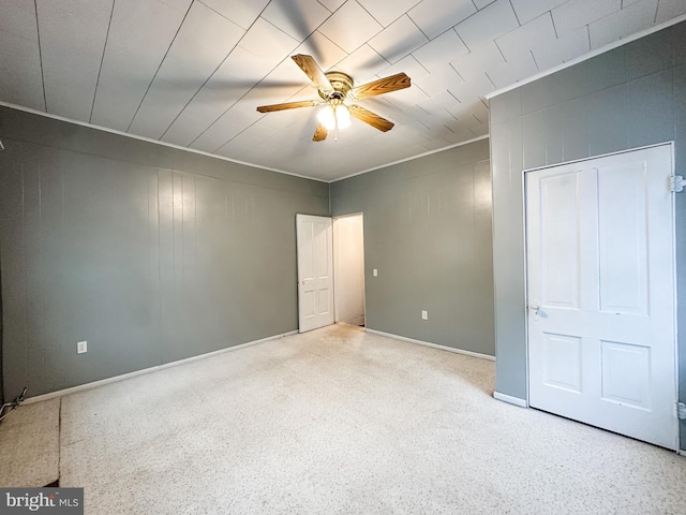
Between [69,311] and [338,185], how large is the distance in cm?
409

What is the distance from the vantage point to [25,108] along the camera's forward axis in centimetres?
264

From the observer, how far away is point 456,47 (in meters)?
1.95

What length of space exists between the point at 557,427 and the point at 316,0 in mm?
3279

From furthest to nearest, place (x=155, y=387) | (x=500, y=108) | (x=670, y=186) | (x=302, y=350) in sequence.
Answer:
(x=302, y=350) > (x=155, y=387) > (x=500, y=108) > (x=670, y=186)

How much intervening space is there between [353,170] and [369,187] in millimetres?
390

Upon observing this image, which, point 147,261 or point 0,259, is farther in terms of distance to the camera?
point 147,261

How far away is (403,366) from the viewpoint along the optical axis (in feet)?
11.1

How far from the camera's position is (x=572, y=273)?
7.21 feet

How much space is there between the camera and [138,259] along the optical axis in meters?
3.29

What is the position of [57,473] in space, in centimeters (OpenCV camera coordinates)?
(-179, 135, 177)

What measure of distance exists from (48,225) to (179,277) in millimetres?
1284

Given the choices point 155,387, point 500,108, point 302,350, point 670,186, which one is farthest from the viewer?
point 302,350

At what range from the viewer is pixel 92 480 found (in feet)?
5.62

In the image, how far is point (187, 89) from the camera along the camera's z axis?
7.73ft

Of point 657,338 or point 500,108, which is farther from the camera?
point 500,108

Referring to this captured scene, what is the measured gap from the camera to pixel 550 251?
7.53 feet

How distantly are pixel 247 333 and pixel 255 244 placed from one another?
135cm

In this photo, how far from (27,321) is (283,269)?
9.47 ft

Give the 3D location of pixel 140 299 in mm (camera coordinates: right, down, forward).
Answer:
(-2353, 493, 3295)

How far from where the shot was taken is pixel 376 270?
473cm

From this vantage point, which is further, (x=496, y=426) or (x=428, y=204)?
(x=428, y=204)

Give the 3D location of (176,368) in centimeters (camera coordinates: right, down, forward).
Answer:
(-204, 136, 347)
